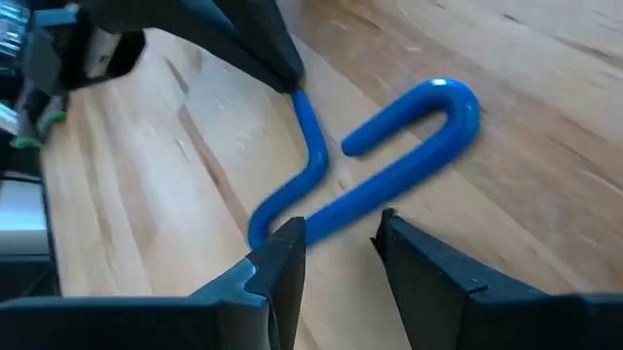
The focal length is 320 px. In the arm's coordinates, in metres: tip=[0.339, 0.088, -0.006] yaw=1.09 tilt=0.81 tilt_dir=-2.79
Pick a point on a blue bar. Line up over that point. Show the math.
Blue bar: pixel (397, 177)
Going straight down, the gripper lands at: (360, 229)
Error right in the picture ≈ 0.017 m
Error up in the picture ≈ 0.017 m
Picture right, in the arm's axes = (cos(yaw), sin(yaw)) = (cos(1.09), sin(1.09)) = (0.462, 0.887)
Picture up, in the arm's axes = (-sin(yaw), cos(yaw)) = (-0.887, 0.462)
Move = error right × picture right + error up × picture up = 0.017 × (0.462, 0.887) + 0.017 × (-0.887, 0.462) = (-0.007, 0.023) m
Target = tip + move = (0.339, 0.088) + (-0.007, 0.023) = (0.332, 0.111) m
Length of the move = √((-0.007)² + 0.023²) = 0.024 m
Lined up already (within 0.02 m)? 0.024 ≥ 0.02, so no
